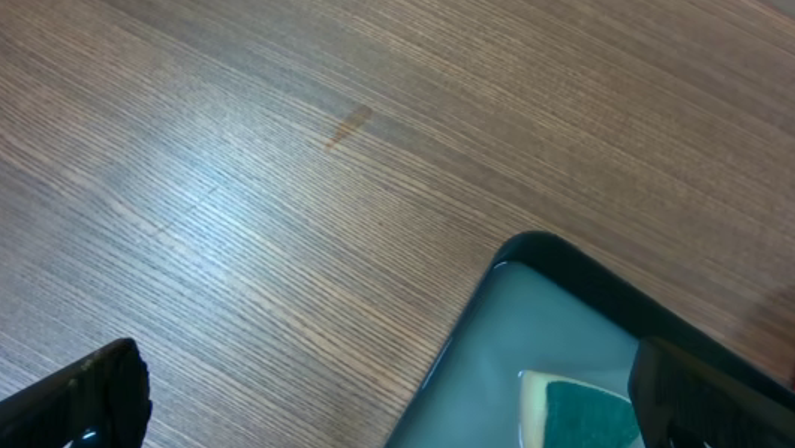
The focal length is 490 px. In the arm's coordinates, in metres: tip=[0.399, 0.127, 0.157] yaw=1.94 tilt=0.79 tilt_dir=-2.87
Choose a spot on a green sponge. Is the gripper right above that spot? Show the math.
Green sponge: pixel (580, 429)
Going straight down, the gripper lands at: (356, 361)
Gap right in the picture: about 0.103 m
Gap up in the picture: about -0.029 m
Picture right, in the arm's axes = (cos(yaw), sin(yaw)) = (cos(1.94), sin(1.94)) = (-0.361, 0.933)
Picture up, in the arm's axes = (-sin(yaw), cos(yaw)) = (-0.933, -0.361)
Move = gap right * picture right + gap up * picture up = 0.103 * (-0.361, 0.933) + (-0.029) * (-0.933, -0.361) = (-0.010, 0.107) m
Goal = tip + move = (0.399, 0.127) + (-0.010, 0.107) = (0.389, 0.234) m
Distance to move = sqrt((-0.010)^2 + 0.107^2) = 0.107 m
Lined up (within 0.02 m)? 0.107 >= 0.02, so no
